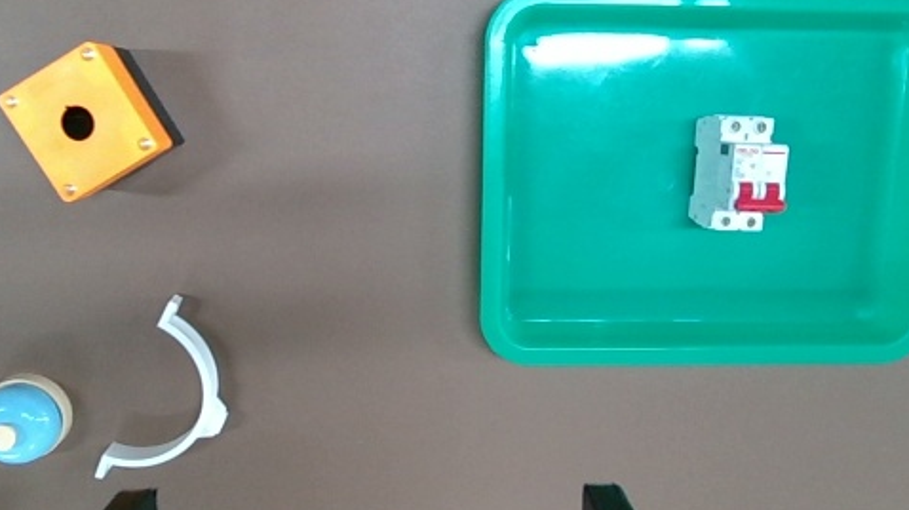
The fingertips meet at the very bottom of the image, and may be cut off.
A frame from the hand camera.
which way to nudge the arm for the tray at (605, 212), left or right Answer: Right.
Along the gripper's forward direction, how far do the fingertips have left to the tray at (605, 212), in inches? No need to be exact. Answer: 15 inches.
